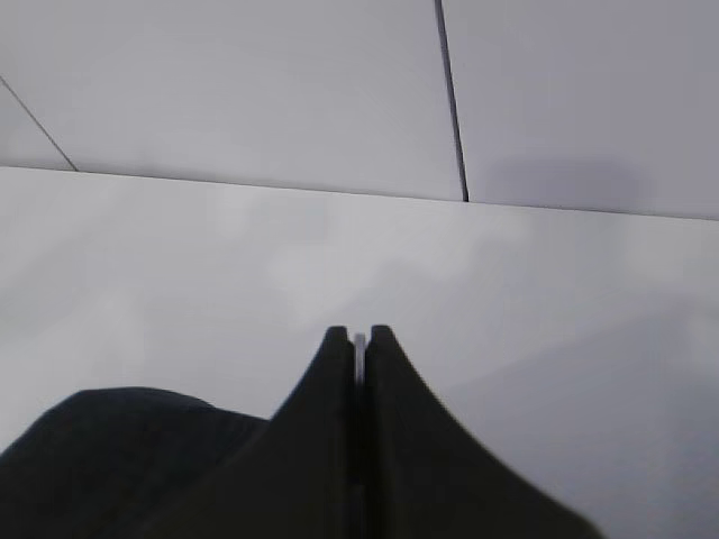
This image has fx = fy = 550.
**If I'm looking through this camera, how far away is pixel (285,264) (inches)? No need to be exact. Format: JSON**
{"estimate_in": 17}

**Which is farther from the spot the photo was taken from, pixel (188,198) or pixel (294,24)? Format: JSON**
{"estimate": "pixel (188,198)"}

**Estimate the camera's range to pixel (531,235). [inches] No need to be exact. Format: JSON**
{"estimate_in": 15}

**How far back from the lens is pixel (551,273) (inches)? No need to be exact. Format: JSON**
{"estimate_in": 14}

**Find the distance between pixel (383,337) and the camera. [inches] No need to be exact. Format: JSON**
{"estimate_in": 4}

